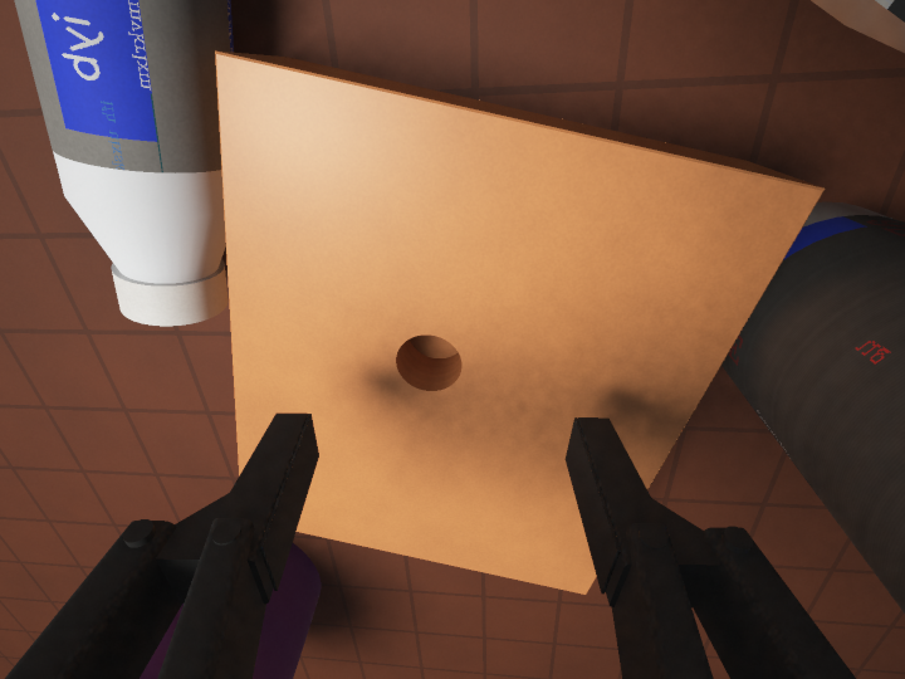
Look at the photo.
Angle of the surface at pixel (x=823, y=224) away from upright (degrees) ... 1
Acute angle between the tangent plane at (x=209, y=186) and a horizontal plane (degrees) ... 68
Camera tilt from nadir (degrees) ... 30
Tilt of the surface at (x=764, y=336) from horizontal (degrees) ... 90
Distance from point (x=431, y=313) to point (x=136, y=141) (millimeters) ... 79
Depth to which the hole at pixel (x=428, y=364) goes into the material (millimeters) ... 18
